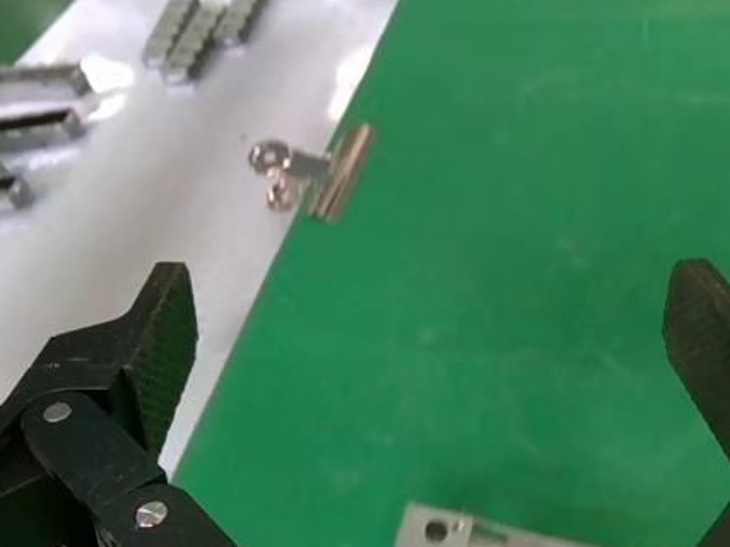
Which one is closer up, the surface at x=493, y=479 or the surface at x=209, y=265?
the surface at x=493, y=479
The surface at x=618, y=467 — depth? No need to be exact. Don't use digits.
two hundred seventy-nine millimetres
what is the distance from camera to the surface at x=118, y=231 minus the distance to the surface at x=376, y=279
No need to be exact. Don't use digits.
two hundred eight millimetres
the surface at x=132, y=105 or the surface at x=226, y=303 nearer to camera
the surface at x=226, y=303
